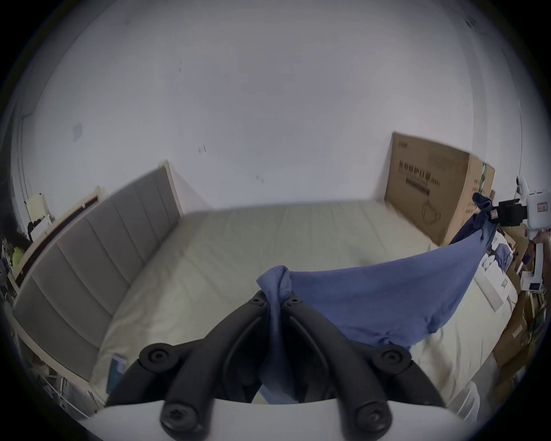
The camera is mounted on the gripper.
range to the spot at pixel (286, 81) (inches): 26.9
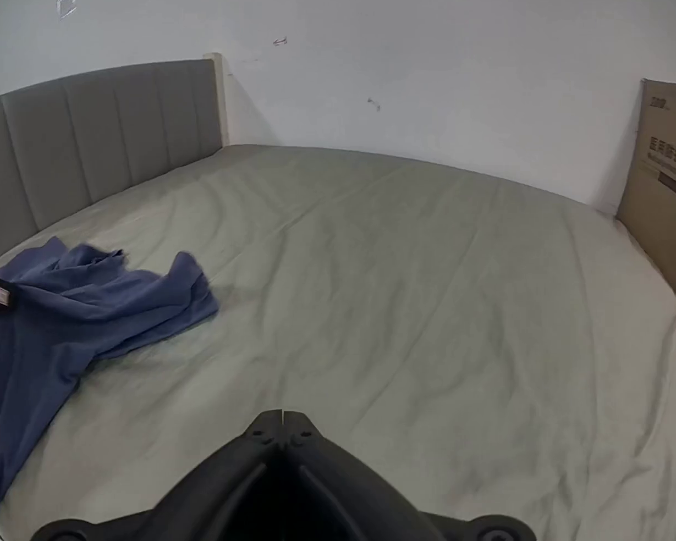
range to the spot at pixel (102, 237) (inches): 18.3
